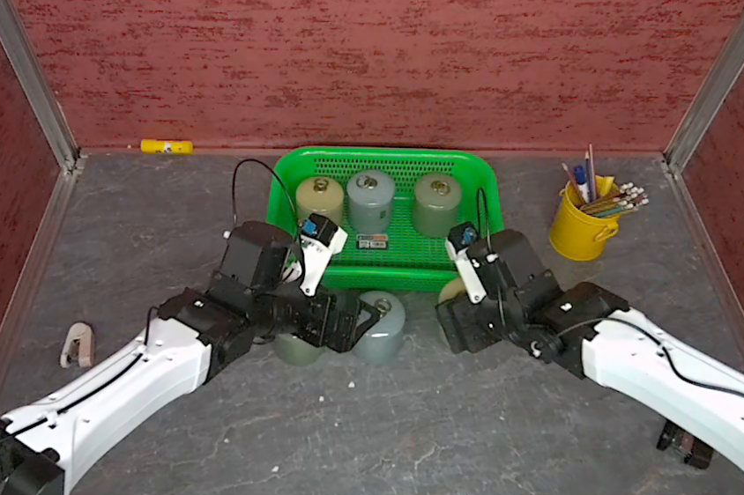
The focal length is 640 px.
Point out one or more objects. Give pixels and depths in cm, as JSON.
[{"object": "yellow glue stick", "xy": [171, 146], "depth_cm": 124.3}, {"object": "small beige clip object", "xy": [78, 337], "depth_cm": 96.0}]
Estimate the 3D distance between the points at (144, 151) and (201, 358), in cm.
75.7
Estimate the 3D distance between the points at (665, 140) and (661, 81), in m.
0.157
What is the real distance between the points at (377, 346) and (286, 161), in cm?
35.3
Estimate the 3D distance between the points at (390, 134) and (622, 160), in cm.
44.8
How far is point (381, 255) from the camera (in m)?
1.084
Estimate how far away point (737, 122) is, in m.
1.099
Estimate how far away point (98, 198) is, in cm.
117.1
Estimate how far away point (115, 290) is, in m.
1.039
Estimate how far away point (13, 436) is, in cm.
44.8
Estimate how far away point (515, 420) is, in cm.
90.3
